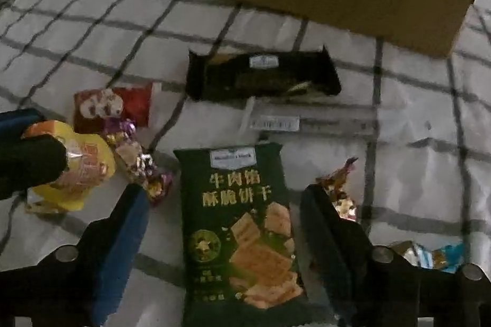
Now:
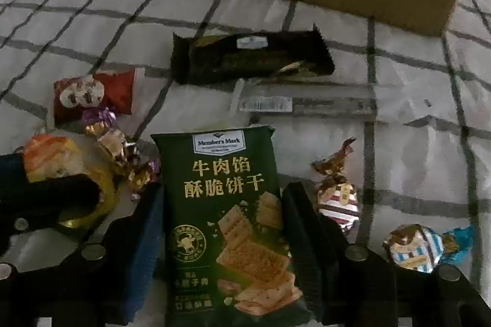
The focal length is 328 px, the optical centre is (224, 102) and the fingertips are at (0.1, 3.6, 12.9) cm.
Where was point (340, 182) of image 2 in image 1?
[341, 197]
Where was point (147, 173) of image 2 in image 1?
[159, 183]
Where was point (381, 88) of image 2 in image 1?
[384, 110]
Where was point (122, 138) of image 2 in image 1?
[139, 149]
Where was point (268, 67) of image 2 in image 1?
[278, 86]
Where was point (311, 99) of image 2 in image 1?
[317, 119]
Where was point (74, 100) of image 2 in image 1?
[93, 111]
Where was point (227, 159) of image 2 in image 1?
[240, 172]
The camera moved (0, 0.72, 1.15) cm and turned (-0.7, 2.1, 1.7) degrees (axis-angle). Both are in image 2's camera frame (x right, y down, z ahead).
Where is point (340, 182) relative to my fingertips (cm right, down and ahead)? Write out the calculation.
In image 1: (341, 197)
Lens distortion: too large to triangulate
Depth by eye ~ 12.7 cm
Right of the camera ~ 4.8 cm
Down from the camera ~ 3.3 cm
Offset = (right, down, depth) - fingertips = (4.8, 3.3, 12.7) - (0.1, 3.6, 12.9) = (4.7, -0.3, -0.2) cm
Between the fingers? maybe
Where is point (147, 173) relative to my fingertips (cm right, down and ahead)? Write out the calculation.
In image 1: (159, 183)
Lens distortion: small
With the camera's turn undone = (159, 183) rotated by (0.7, -2.1, -1.7) degrees = (149, 181)
Shift in y = 181 - 173 = 8 px, too small to triangulate
Depth by eye ~ 13.8 cm
Right of the camera ~ -3.4 cm
Down from the camera ~ 3.1 cm
Offset = (right, down, depth) - fingertips = (-3.4, 3.1, 13.8) - (0.1, 3.6, 12.9) = (-3.5, -0.5, 0.9) cm
Between the fingers? maybe
